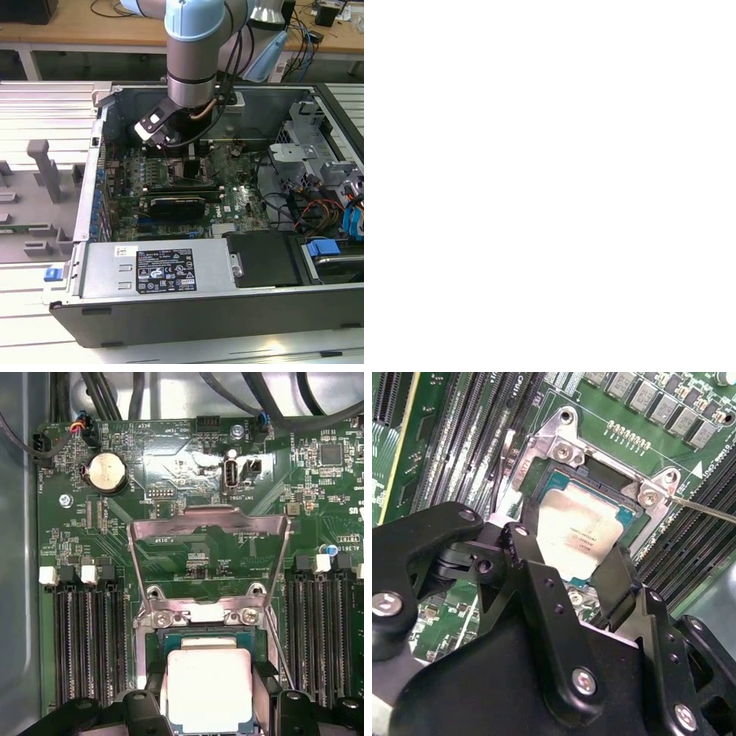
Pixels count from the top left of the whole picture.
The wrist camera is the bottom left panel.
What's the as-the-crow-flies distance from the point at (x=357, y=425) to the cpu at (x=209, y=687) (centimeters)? 16.3 cm
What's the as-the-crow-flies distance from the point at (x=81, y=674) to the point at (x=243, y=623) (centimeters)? 9.1 cm
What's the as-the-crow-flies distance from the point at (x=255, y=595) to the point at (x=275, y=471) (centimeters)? 6.9 cm
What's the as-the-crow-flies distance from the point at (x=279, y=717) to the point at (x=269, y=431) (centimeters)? 14.2 cm
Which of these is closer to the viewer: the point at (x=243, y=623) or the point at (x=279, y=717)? The point at (x=279, y=717)
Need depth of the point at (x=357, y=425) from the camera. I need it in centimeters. 16.4 cm
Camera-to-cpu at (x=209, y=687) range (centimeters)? 14.7 cm
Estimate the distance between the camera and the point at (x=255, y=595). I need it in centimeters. 16.1 cm
